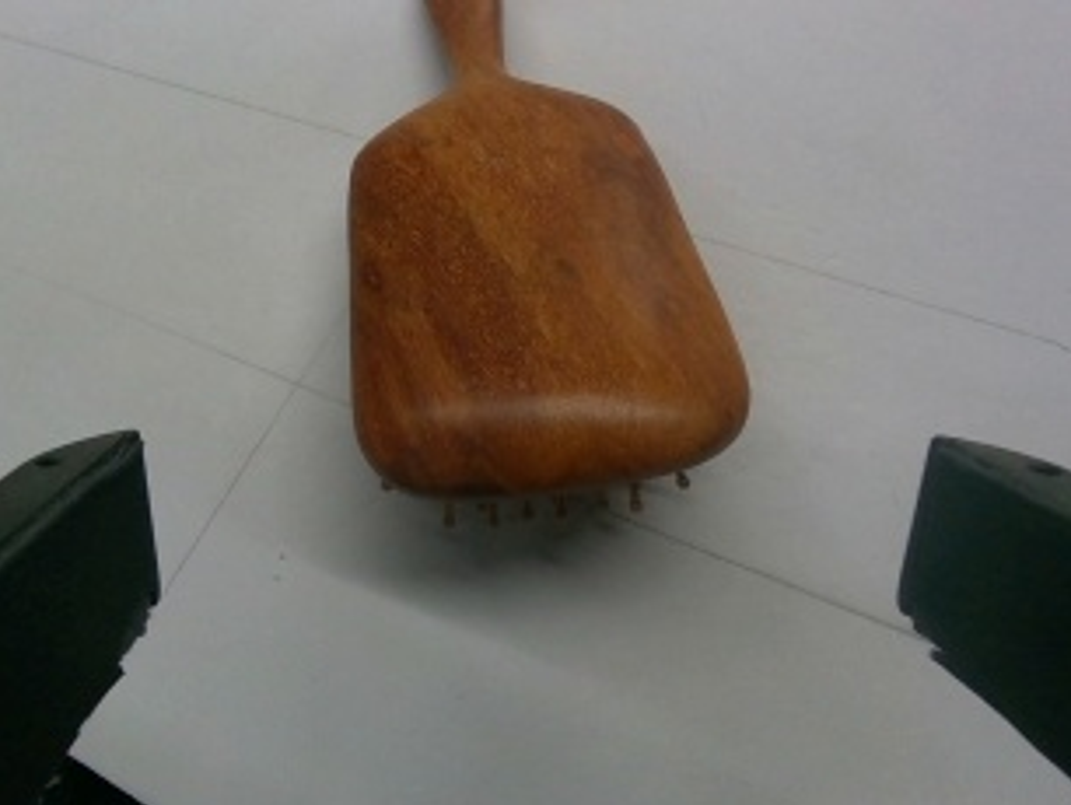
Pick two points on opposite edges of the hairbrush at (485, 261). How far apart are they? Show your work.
Physical span ~ 8.1 cm
Opposite edges: (352, 264), (698, 257)
Apparent span = sqrt((698 - 352)**2 + (264 - 257)**2) = 346 px
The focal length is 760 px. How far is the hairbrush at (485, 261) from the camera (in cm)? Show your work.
Depth = focal length * physical span / apparent span = 760 * 8.1 / 346 = 17.8 cm
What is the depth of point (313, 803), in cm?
17.1
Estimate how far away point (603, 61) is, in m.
0.27
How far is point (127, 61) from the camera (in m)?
0.29
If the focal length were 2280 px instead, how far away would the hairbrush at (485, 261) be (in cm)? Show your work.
Depth = focal length * physical span / apparent span = 2280 * 8.1 / 346 = 53.4 cm
